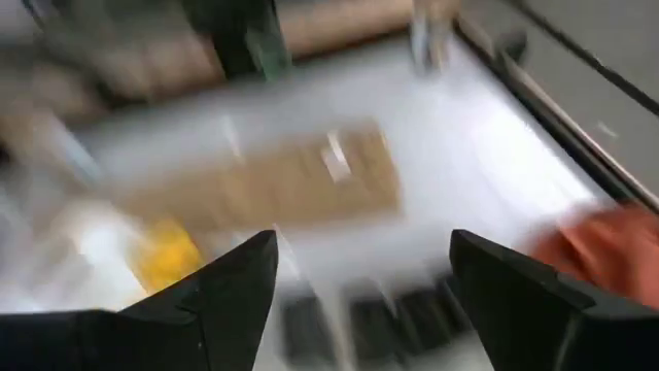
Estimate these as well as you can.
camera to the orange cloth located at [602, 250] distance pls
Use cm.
Approx. 28.9 cm.
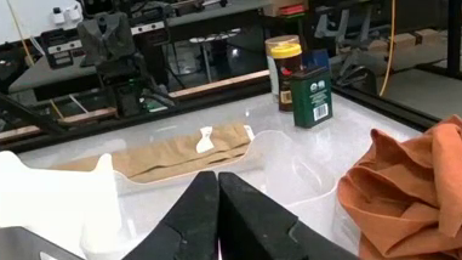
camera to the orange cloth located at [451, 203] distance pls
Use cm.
Approx. 27.7 cm.
